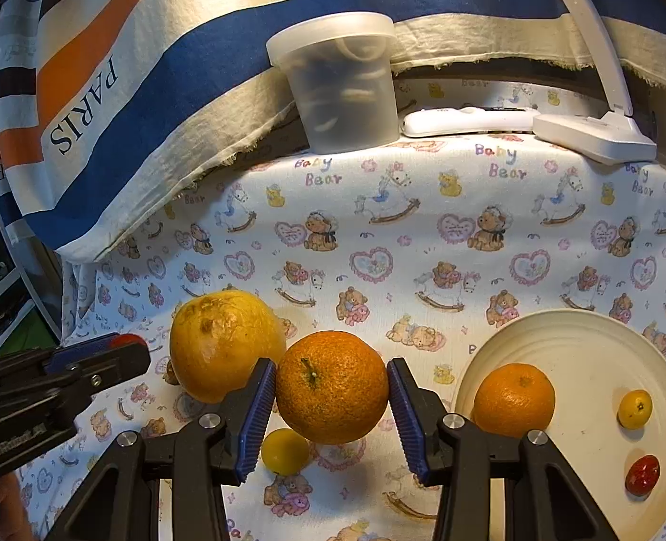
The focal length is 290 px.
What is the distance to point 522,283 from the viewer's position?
0.200 metres

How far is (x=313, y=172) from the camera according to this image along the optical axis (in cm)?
20.6

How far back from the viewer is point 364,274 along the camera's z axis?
24.3 centimetres

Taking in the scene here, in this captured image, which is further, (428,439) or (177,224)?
(177,224)

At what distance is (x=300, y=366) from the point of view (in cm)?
10.7

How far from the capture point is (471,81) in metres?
0.225

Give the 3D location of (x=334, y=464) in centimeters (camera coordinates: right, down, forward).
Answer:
(0.1, 11.7, 14.9)

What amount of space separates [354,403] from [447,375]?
121mm

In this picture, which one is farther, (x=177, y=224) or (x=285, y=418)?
(x=177, y=224)

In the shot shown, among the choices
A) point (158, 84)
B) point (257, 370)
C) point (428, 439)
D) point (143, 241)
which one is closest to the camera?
point (428, 439)

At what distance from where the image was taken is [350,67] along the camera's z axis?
0.558 feet

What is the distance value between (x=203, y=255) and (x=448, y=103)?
11.71 inches

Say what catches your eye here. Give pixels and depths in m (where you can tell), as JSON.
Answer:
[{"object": "small yellow fruit", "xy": [635, 409]}, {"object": "white remote", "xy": [470, 121], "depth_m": 0.197}, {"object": "orange", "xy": [332, 387], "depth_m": 0.099}, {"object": "red tomato", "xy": [643, 475]}, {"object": "lidded plastic tub", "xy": [346, 83], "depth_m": 0.178}, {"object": "cream plate", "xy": [593, 344]}]

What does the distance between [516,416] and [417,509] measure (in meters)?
0.073

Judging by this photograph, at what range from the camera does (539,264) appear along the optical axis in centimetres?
18.8

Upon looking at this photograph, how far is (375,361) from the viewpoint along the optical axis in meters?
0.110

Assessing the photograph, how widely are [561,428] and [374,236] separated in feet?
0.637

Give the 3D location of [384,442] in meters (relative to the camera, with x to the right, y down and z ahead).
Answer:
(0.032, 0.106, 0.156)
